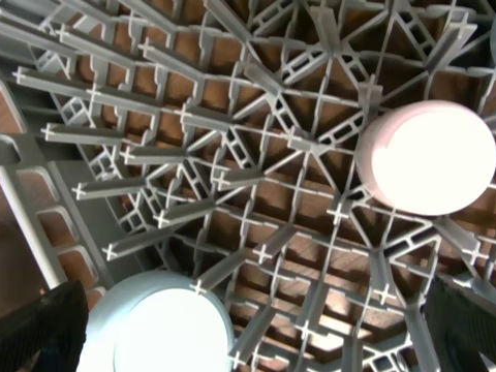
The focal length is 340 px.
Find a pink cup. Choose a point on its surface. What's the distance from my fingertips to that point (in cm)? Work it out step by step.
Where the fingertips would meet: pixel (258, 307), depth: about 9.5 cm
Pink cup: pixel (426, 151), depth: about 16.6 cm
Forward = object depth - fingertip depth = 16.6 - 9.5 = 7.1 cm
Right of the fingertips: about 8.3 cm
Down from the fingertips: about -5.1 cm
Total distance = sqrt(forward^2 + right^2 + down^2) = sqrt(7.1^2 + 8.3^2 + (-5.1)^2) = 12.1 cm
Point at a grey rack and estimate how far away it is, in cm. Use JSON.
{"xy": [144, 192], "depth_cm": 32.3}
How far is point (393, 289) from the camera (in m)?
0.26
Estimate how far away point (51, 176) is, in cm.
29.8
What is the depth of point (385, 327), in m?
0.28
